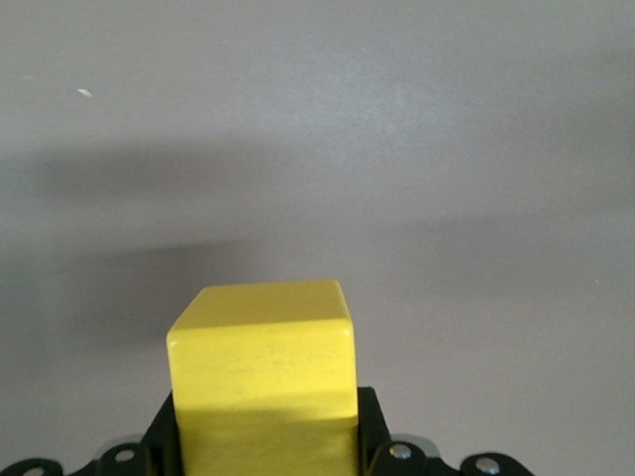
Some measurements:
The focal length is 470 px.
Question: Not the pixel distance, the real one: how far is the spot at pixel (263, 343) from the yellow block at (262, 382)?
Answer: 1.1 cm

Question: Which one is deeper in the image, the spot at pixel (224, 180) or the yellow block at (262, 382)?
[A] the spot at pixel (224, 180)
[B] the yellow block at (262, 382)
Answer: [A] the spot at pixel (224, 180)

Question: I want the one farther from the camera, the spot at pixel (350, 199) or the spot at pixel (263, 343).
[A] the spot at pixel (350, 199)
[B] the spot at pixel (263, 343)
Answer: [A] the spot at pixel (350, 199)

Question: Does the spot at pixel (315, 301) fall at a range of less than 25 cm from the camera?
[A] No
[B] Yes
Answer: [B] Yes

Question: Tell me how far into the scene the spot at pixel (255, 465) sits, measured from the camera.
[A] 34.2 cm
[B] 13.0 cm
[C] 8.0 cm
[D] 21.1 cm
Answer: [B] 13.0 cm

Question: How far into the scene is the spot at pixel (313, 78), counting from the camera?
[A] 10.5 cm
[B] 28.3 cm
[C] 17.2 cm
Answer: [B] 28.3 cm

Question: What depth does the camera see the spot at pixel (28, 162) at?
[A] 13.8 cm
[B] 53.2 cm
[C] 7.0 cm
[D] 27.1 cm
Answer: [D] 27.1 cm

